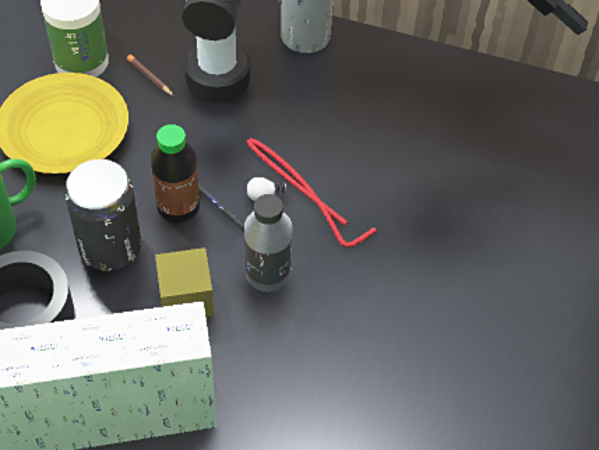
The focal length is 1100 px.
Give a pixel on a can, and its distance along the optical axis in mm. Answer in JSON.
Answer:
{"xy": [307, 2], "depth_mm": 1368}

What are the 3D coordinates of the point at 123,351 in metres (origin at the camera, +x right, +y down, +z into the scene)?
(-0.162, 0.116, 1.017)

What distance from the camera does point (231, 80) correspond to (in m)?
1.372

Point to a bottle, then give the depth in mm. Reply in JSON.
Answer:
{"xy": [267, 245], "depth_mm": 1163}

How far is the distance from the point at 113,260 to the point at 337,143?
0.320 meters

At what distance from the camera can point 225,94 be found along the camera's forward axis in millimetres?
1384

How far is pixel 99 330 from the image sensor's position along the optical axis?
3.376 feet

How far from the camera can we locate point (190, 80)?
1.383 metres

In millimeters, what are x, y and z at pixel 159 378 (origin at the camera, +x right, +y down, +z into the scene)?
(-130, 143, 1033)

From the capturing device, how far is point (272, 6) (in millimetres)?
1498

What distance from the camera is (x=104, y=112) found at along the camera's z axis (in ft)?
4.498

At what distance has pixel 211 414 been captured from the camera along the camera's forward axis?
111.7 cm

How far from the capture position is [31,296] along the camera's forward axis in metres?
1.227
